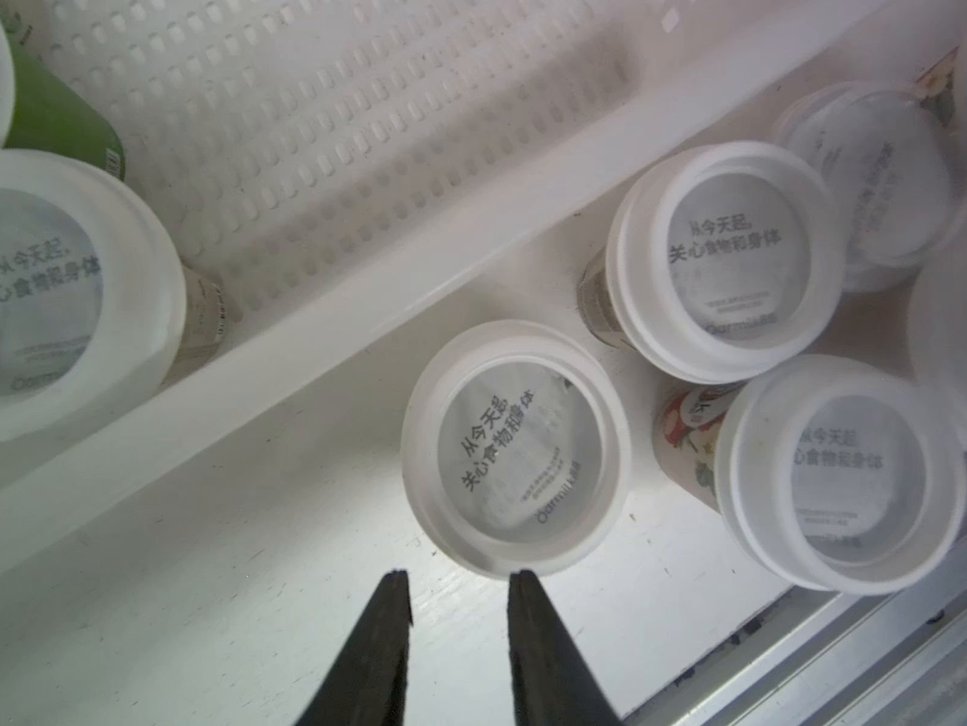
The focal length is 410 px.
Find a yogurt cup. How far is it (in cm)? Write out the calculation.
Position in the image: (709, 289)
Edge pixels: (620, 205), (828, 318)
Apparent size = sqrt((828 - 620)^2 + (318 - 205)^2) = 237 px
Physical size: about 7.0 cm
Depth = focal length * physical size / apparent size = 410 * 7.0 / 237 = 12.1 cm
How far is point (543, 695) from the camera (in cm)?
6.1
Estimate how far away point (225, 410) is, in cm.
8.6
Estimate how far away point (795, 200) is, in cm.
12.8
